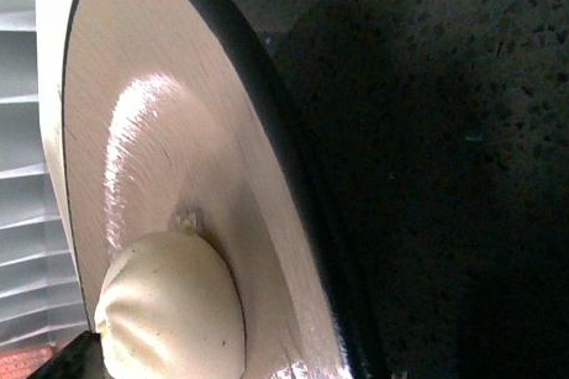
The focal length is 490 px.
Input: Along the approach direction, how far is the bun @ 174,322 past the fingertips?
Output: 2.5 cm more.
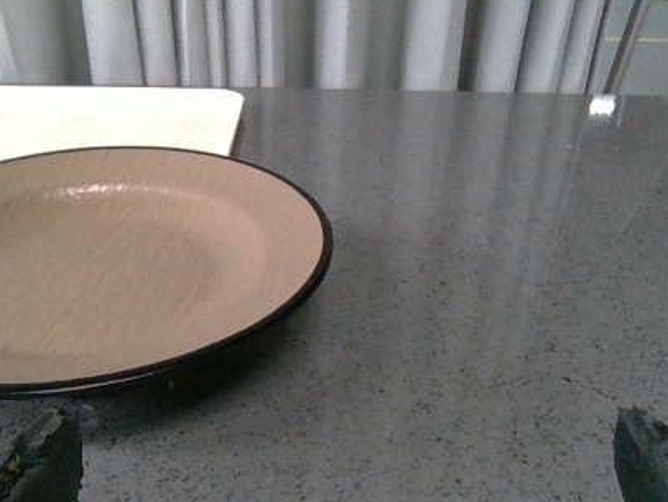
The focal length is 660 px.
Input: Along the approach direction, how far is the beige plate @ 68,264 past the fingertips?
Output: 21.5 cm more.
